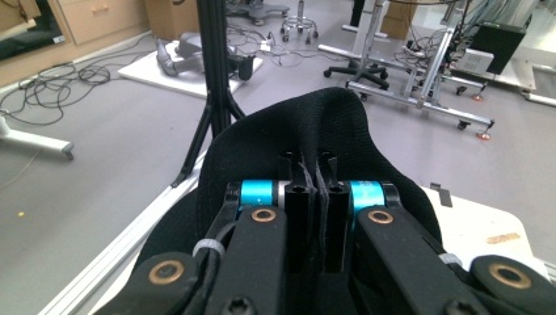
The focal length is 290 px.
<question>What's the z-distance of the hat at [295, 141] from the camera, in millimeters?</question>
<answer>Approx. 106 mm</answer>
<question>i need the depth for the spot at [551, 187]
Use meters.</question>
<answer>Approx. 1.489 m</answer>
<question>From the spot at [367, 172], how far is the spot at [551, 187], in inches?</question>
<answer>Approx. 77.5 in</answer>
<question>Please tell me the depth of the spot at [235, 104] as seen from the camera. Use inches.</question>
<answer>Approx. 55.0 in</answer>
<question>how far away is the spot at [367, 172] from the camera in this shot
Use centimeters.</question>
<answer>Approx. 11.7 cm</answer>
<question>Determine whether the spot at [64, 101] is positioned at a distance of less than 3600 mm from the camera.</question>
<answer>Yes</answer>
